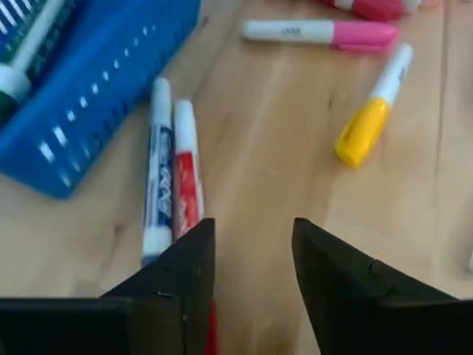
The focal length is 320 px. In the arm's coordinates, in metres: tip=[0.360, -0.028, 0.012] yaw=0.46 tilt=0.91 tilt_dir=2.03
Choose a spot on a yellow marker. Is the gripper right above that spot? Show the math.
Yellow marker: pixel (366, 127)
Spot straight below the gripper: (252, 255)
Error right in the image ≈ 0.054 m
Error up in the image ≈ 0.055 m
Image right, in the arm's axes = (cos(yaw), sin(yaw)) = (cos(0.46), sin(0.46)) = (0.896, 0.444)
Image up, in the arm's axes = (-sin(yaw), cos(yaw)) = (-0.444, 0.896)
Move = error right · image right + error up · image up = 0.054 · (0.896, 0.444) + 0.055 · (-0.444, 0.896) = (0.024, 0.073) m
New position = tip + move = (0.360, -0.028) + (0.024, 0.073) = (0.384, 0.045) m
Length of the move = √(0.024² + 0.073²) = 0.077 m
Lined up (within 0.02 m)? 0.077 ≥ 0.02, so no
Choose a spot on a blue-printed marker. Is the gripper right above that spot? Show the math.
Blue-printed marker: pixel (160, 166)
Spot straight below the gripper: (252, 255)
Error right in the image ≈ -0.039 m
Error up in the image ≈ 0.035 m
Image right, in the arm's axes = (cos(yaw), sin(yaw)) = (cos(0.46), sin(0.46)) = (0.896, 0.444)
Image up, in the arm's axes = (-sin(yaw), cos(yaw)) = (-0.444, 0.896)
Move = error right · image right + error up · image up = -0.039 · (0.896, 0.444) + 0.035 · (-0.444, 0.896) = (-0.050, 0.014) m
New position = tip + move = (0.360, -0.028) + (-0.050, 0.014) = (0.310, -0.014) m
Length of the move = √((-0.050)² + 0.014²) = 0.052 m
Lined up (within 0.02 m)? 0.052 ≥ 0.02, so no
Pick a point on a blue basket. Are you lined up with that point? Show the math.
Blue basket: pixel (96, 96)
Spot straight below the gripper: (252, 255)
Error right in the image ≈ -0.058 m
Error up in the image ≈ 0.047 m
Image right, in the arm's axes = (cos(yaw), sin(yaw)) = (cos(0.46), sin(0.46)) = (0.896, 0.444)
Image up, in the arm's axes = (-sin(yaw), cos(yaw)) = (-0.444, 0.896)
Move = error right · image right + error up · image up = -0.058 · (0.896, 0.444) + 0.047 · (-0.444, 0.896) = (-0.073, 0.016) m
New position = tip + move = (0.360, -0.028) + (-0.073, 0.016) = (0.287, -0.012) m
Length of the move = √((-0.073)² + 0.016²) = 0.075 m
Lined up (within 0.02 m)? 0.075 ≥ 0.02, so no
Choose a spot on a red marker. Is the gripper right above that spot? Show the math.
Red marker: pixel (190, 176)
Spot straight below the gripper: (252, 255)
Error right in the image ≈ -0.025 m
Error up in the image ≈ 0.030 m
Image right, in the arm's axes = (cos(yaw), sin(yaw)) = (cos(0.46), sin(0.46)) = (0.896, 0.444)
Image up, in the arm's axes = (-sin(yaw), cos(yaw)) = (-0.444, 0.896)
Move = error right · image right + error up · image up = -0.025 · (0.896, 0.444) + 0.030 · (-0.444, 0.896) = (-0.036, 0.016) m
New position = tip + move = (0.360, -0.028) + (-0.036, 0.016) = (0.324, -0.012) m
Length of the move = √((-0.036)² + 0.016²) = 0.039 m
Lined up (within 0.02 m)? 0.039 ≥ 0.02, so no
